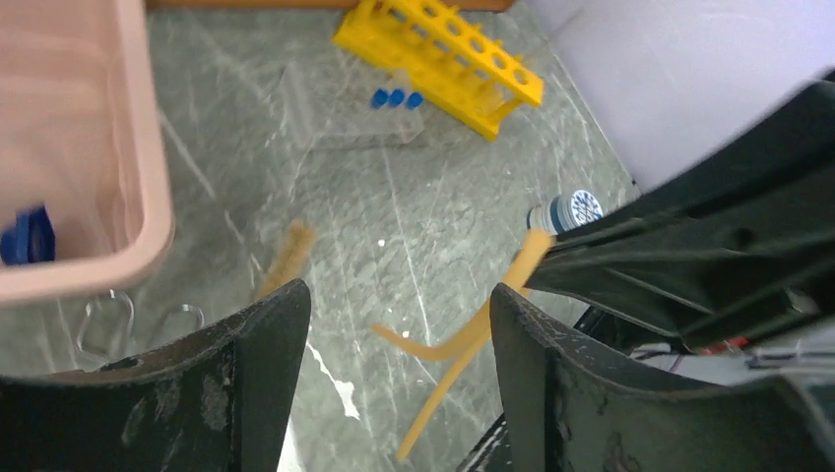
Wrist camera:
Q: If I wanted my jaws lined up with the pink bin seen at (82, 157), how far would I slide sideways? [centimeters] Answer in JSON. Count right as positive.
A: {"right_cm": -24.7}
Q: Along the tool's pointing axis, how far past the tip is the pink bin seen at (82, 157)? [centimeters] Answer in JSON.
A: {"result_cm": 16.4}
